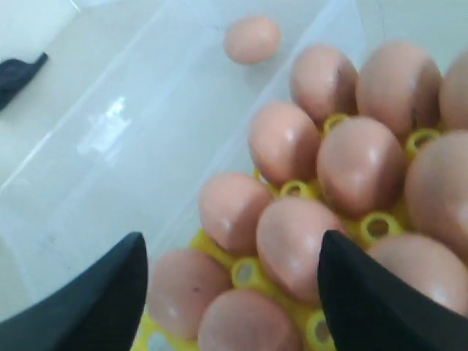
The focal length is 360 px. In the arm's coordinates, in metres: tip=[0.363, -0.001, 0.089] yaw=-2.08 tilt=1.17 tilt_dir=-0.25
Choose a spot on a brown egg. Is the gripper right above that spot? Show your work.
Brown egg: pixel (187, 278)
Where the gripper would land: (298, 324)
Error right in the image ~ -0.050 m
Error up in the image ~ 0.027 m
Image right, in the arm's axes = (cos(yaw), sin(yaw)) = (cos(-2.08), sin(-2.08)) = (-0.487, -0.873)
Image up, in the arm's axes = (-sin(yaw), cos(yaw)) = (0.873, -0.487)
Move = error right * image right + error up * image up = -0.050 * (-0.487, -0.873) + 0.027 * (0.873, -0.487) = (0.048, 0.031) m
Goal = tip + move = (0.363, -0.001) + (0.048, 0.031) = (0.411, 0.030) m
Length of the move = sqrt(0.048**2 + 0.031**2) = 0.057 m
Lined up (within 0.02 m)? 0.057 >= 0.02, so no
